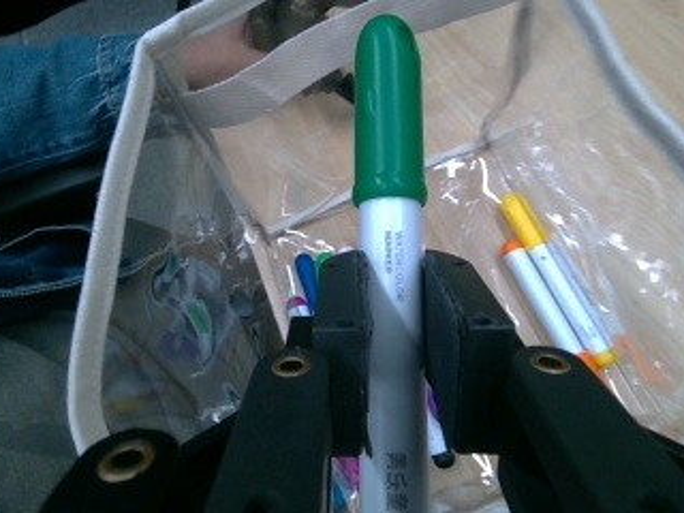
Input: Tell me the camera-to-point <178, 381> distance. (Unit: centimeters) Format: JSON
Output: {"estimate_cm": 34.3}
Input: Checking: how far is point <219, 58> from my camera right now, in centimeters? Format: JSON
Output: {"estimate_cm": 38.9}
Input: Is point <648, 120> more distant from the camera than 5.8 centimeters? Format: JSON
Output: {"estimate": true}
